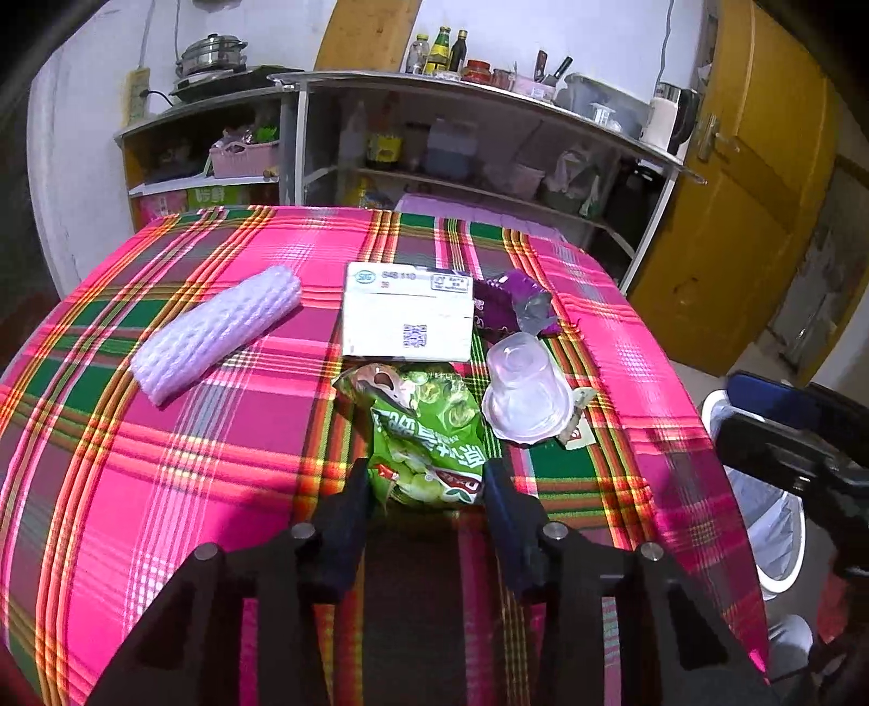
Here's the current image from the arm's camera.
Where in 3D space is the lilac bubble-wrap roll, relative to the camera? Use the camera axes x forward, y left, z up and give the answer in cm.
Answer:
13.1, 12.4, 1.4
